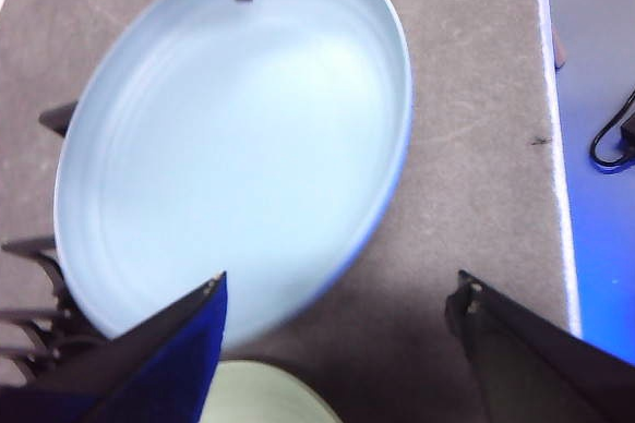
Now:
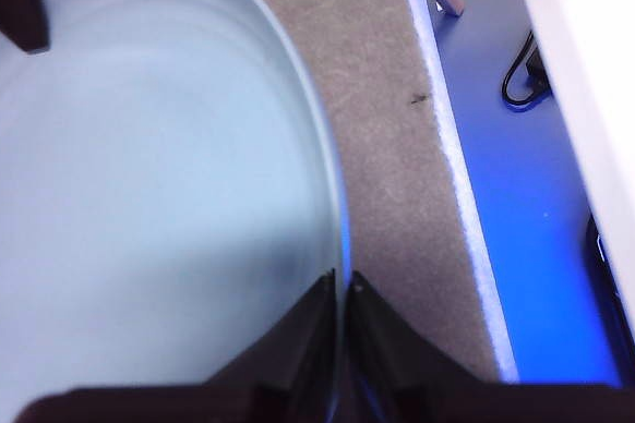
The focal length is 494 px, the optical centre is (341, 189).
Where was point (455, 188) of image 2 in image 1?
[561, 228]
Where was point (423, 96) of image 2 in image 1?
[544, 140]
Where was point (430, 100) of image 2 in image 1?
[549, 145]
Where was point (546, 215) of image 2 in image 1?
[615, 282]
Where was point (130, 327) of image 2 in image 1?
[275, 284]
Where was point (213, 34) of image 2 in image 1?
[392, 58]
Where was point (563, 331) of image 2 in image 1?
hidden
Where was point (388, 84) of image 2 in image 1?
[511, 123]
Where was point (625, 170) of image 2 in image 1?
out of view
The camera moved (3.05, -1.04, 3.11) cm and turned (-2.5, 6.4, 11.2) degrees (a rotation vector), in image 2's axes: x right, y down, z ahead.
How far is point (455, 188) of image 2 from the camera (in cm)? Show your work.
In image 1: (561, 228)
Lens distortion: small
Corrected for the turn = (561, 228) rotated by (2.5, -6.4, -11.2) degrees = (499, 169)
Shift in x = 499 - 455 = 44 px
Pixels from centre = 499 - 341 = 158 px
Depth = (focal length * move right - pixels from centre * move ahead) / shift = (494 * 3.05 - 158 * 3.11) / 44 = (1506.7 - 491.38) / 44 = 1015.32 / 44 = 23.1 cm
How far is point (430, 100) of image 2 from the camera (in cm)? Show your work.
In image 1: (549, 145)
Lens distortion: small
Corrected for the turn = (549, 145) rotated by (2.5, -6.4, -11.2) degrees = (474, 92)
Shift in x = 474 - 430 = 44 px
Pixels from centre = 474 - 341 = 133 px
Depth = (focal length * move right - pixels from centre * move ahead) / shift = (494 * 3.05 - 133 * 3.11) / 44 = (1506.7 - 413.63) / 44 = 1093.07 / 44 = 24.8 cm
